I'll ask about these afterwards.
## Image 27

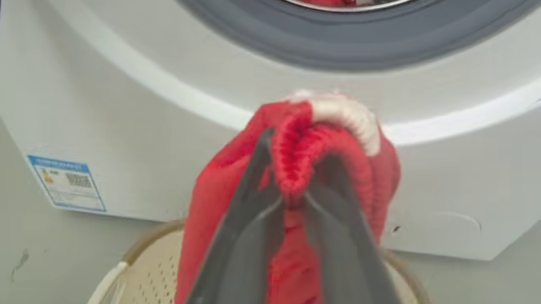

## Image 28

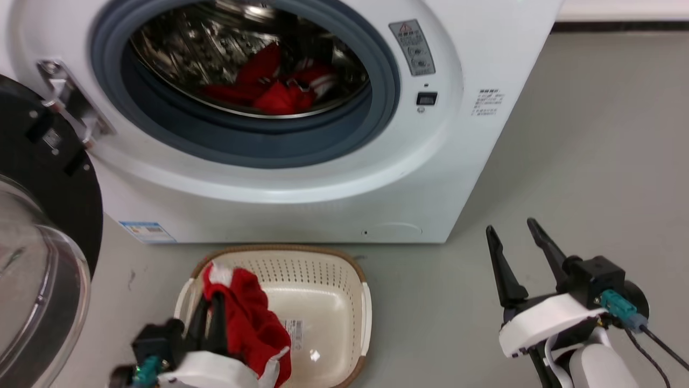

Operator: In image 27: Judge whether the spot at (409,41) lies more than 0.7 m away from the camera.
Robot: no
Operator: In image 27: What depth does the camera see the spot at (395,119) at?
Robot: 0.378 m
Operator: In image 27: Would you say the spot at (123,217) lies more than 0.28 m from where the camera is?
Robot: yes
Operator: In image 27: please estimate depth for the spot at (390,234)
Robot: 0.522 m
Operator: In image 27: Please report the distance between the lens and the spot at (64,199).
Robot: 0.545 m
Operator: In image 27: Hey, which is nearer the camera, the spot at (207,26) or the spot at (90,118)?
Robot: the spot at (207,26)
